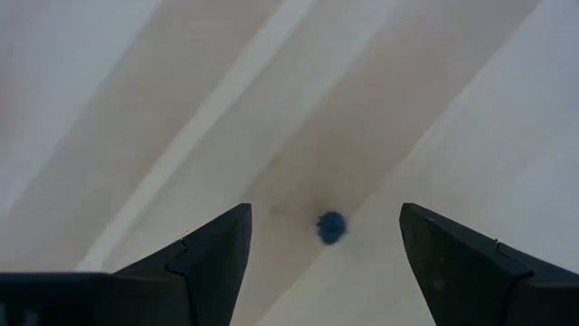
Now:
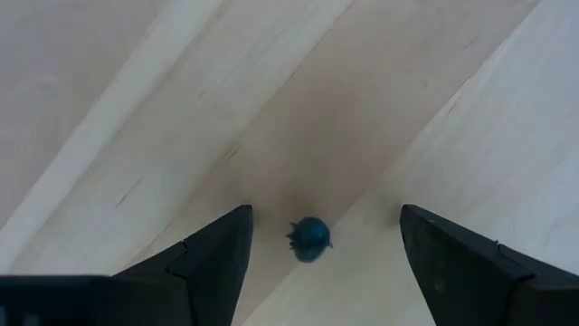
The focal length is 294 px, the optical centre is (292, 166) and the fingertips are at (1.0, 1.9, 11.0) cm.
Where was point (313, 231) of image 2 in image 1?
[333, 222]
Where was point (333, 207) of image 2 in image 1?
[349, 204]
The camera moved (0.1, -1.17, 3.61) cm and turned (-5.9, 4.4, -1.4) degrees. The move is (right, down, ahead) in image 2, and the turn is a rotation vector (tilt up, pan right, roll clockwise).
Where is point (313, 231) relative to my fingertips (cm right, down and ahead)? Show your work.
Same point in image 1: (333, 222)
Lens distortion: small
Without the rotation = (333, 222) rotated by (5.9, -4.4, 1.4) degrees = (309, 191)
Disparity in y = 191 - 231 = -40 px
Pixels from centre = 191 - 166 = 25 px
Depth = (focal length * move down - pixels from centre * move ahead) / disparity = (294 * (-1.17) - 25 * 3.61) / (-40) = (-343.98 - 90.25) / (-40) = -434.23 / (-40) = 10.9 cm
Right of the camera = (x - centre x) * depth / focal length = (313 - 292) * 10.9 / 294 = 0.8 cm
Down from the camera = (y - centre y) * depth / focal length = (231 - 166) * 10.9 / 294 = 2.4 cm
From the fingertips = (right, down, depth) - fingertips = (0.8, 2.4, 10.9) - (1.0, 1.9, 11.0) = (-0.2, 0.5, -0.1) cm
Would closing now pinch that exact spot? yes
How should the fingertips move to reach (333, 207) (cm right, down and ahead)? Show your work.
Same point in image 1: (349, 204)
Lens distortion: small
Without the rotation = (349, 204) rotated by (5.9, -4.4, 1.4) degrees = (325, 174)
Disparity in y = 174 - 207 = -33 px
Pixels from centre = 174 - 166 = 8 px
Depth = (focal length * move down - pixels from centre * move ahead) / disparity = (294 * (-1.17) - 8 * 3.61) / (-33) = (-343.98 - 28.88) / (-33) = -372.86 / (-33) = 11.3 cm
Right of the camera = (x - centre x) * depth / focal length = (333 - 292) * 11.3 / 294 = 1.6 cm
Down from the camera = (y - centre y) * depth / focal length = (207 - 166) * 11.3 / 294 = 1.6 cm
From the fingertips = (right, down, depth) - fingertips = (1.6, 1.6, 11.3) - (1.0, 1.9, 11.0) = (0.6, -0.3, 0.3) cm
Would closing now pinch that exact spot? yes
